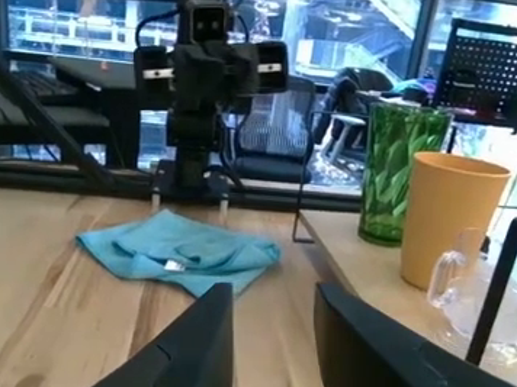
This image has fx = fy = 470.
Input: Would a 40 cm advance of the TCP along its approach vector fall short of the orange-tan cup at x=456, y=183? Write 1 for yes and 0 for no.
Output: 0
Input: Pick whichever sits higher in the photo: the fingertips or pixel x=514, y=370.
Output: the fingertips
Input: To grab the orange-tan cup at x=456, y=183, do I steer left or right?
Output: right
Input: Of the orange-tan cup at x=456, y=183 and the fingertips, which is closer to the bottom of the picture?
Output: the fingertips
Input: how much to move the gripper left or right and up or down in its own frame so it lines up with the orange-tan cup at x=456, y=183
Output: 18.2 cm right and 5.8 cm down
